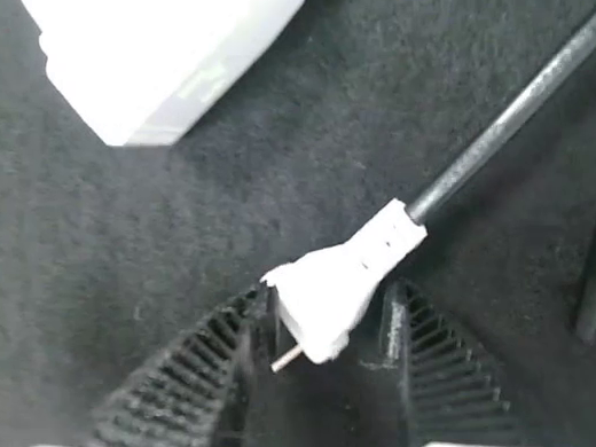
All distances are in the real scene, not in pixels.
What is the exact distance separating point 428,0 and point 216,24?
0.142 ft

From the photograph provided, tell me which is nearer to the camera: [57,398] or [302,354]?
[302,354]

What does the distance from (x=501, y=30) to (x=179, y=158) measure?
0.076 m

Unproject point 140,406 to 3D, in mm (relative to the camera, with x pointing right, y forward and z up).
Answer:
(-27, 90, -31)

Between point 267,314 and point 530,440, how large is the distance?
57 millimetres

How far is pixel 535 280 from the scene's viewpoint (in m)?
0.112

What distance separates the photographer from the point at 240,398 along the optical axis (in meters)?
0.100

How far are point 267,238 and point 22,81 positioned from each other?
0.072 m

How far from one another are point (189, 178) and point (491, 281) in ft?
0.242

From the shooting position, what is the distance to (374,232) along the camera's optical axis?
11.0cm

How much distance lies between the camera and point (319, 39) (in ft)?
0.365

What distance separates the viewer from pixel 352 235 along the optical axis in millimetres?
119

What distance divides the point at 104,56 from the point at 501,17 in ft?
0.249

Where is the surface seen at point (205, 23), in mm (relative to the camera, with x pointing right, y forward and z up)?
(-16, 92, 35)

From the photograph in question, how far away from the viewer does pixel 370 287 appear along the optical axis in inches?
4.36

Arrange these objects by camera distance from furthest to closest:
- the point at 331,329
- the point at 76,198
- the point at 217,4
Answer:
the point at 76,198, the point at 331,329, the point at 217,4

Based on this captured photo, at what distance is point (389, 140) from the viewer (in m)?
0.113

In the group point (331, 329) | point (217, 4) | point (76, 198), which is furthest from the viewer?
point (76, 198)

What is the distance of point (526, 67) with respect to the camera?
103 mm

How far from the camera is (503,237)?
0.111 m

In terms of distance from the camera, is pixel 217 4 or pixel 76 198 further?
pixel 76 198

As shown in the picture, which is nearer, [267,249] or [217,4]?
[217,4]

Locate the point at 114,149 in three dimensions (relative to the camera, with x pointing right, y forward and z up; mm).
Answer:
(-45, 129, 18)
